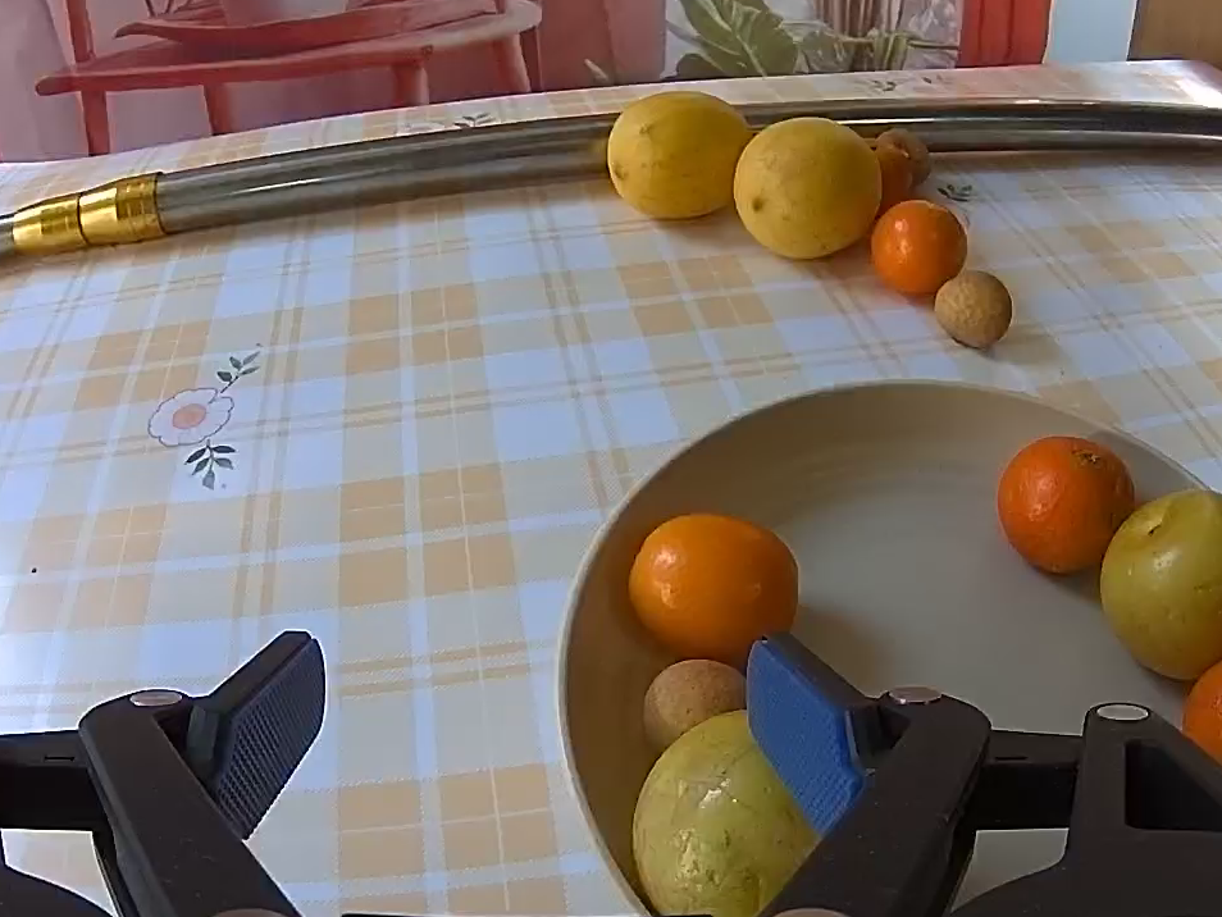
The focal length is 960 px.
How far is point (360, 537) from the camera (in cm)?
27.3
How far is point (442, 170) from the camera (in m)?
0.421
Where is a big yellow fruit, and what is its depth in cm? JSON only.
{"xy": [1184, 566], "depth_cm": 18.6}
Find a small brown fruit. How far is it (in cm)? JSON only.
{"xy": [970, 306], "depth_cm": 30.9}
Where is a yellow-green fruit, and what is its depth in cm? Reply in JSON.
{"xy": [806, 185], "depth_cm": 33.8}
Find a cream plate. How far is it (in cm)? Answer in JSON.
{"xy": [878, 479], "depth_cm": 26.2}
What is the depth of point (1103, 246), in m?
0.371
